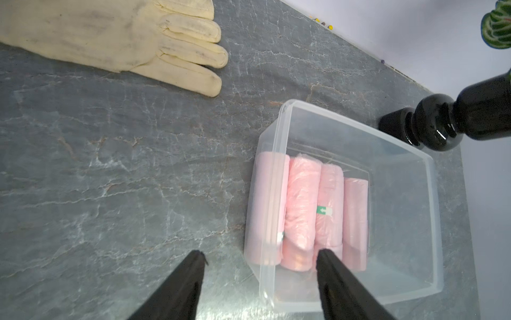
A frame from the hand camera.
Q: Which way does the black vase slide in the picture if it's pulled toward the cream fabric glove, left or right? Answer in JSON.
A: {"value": "left"}
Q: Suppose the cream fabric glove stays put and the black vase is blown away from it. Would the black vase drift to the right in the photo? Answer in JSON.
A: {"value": "yes"}
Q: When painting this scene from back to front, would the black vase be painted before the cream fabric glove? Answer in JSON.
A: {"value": "yes"}
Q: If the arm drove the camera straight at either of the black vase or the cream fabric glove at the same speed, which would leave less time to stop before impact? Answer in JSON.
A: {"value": "the cream fabric glove"}
